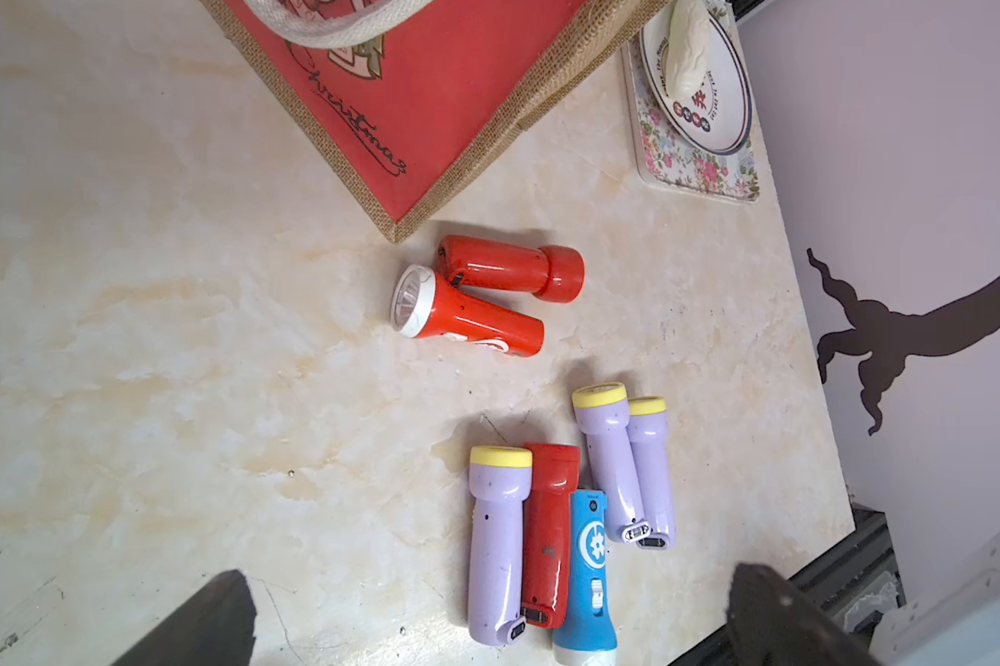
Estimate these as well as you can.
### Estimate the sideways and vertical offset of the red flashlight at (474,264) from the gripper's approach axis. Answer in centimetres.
left 1.0 and down 4.8

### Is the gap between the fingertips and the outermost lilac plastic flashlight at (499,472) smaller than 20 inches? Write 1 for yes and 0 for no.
1

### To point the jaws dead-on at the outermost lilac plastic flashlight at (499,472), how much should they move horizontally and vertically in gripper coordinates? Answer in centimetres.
right 0.8 and down 15.9

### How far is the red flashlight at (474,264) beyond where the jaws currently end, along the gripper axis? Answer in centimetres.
29.2

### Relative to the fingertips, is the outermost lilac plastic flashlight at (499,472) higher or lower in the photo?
higher

